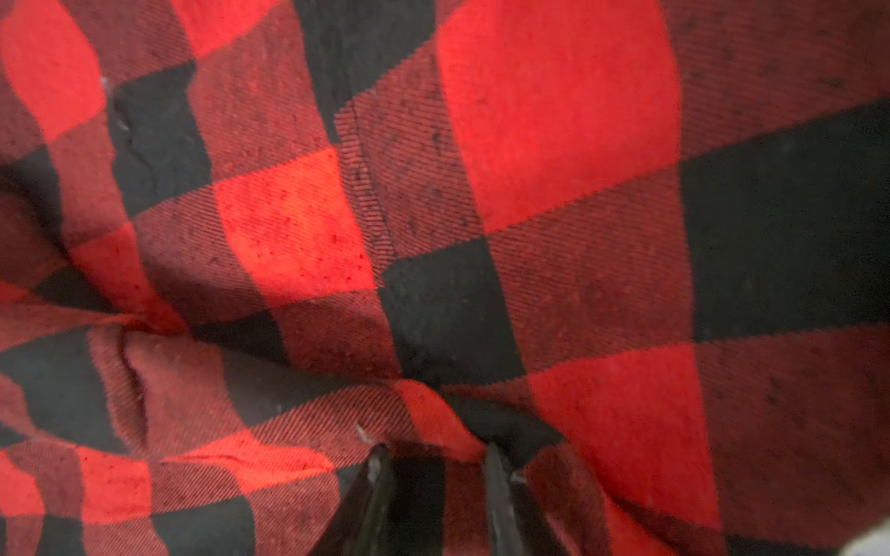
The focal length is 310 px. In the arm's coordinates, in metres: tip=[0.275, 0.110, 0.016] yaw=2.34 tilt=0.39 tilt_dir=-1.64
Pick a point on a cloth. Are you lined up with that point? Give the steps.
Cloth: pixel (428, 226)
Going straight down, the gripper lands at: (429, 459)
Gap right in the image ≈ -0.002 m
Gap up in the image ≈ 0.064 m
Image right, in the arm's axes = (cos(yaw), sin(yaw)) = (cos(2.34), sin(2.34)) = (-0.696, 0.718)
Image up, in the arm's axes = (-sin(yaw), cos(yaw)) = (-0.718, -0.696)
Move = gap right × image right + gap up × image up = -0.002 × (-0.696, 0.718) + 0.064 × (-0.718, -0.696) = (-0.045, -0.046) m
Goal = tip + move = (0.275, 0.110) + (-0.045, -0.046) = (0.230, 0.064) m
Length of the move = √((-0.045)² + (-0.046)²) = 0.064 m
Lined up (within 0.02 m)? 0.064 ≥ 0.02, so no
